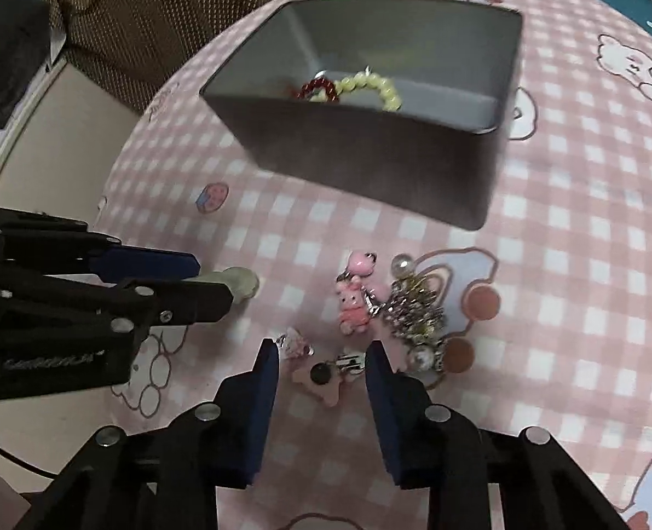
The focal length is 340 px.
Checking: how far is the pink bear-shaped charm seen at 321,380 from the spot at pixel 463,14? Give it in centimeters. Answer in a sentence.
As the crow flies, the pink bear-shaped charm seen at 321,380 to the spot at pixel 463,14 is 19.1 cm.

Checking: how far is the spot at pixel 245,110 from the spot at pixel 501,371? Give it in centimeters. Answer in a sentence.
As the crow flies, the spot at pixel 245,110 to the spot at pixel 501,371 is 16.1 cm.

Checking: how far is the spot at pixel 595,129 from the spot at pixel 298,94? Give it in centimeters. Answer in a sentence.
As the crow flies, the spot at pixel 595,129 to the spot at pixel 298,94 is 19.4 cm.

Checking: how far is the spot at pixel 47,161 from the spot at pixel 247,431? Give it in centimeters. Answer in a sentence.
As the crow flies, the spot at pixel 47,161 to the spot at pixel 247,431 is 82.0 cm.

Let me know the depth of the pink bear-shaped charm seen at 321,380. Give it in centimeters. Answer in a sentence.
Along the camera's viewing axis, the pink bear-shaped charm seen at 321,380 is 14.5 cm out.

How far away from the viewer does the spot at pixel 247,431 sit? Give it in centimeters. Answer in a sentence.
In camera coordinates, the spot at pixel 247,431 has a depth of 7.4 cm.

